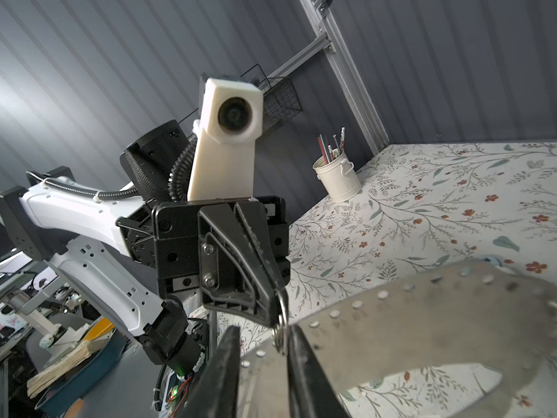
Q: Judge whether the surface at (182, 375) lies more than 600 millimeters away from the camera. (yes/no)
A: no
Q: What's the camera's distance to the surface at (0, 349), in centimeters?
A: Around 215 centimeters.
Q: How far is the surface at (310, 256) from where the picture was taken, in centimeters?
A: Depth: 57 centimeters.
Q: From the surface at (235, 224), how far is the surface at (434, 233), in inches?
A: It comes to 16 inches.
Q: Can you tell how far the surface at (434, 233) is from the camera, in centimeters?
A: 42 centimeters.
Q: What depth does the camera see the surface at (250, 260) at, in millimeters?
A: Its depth is about 116 millimeters.
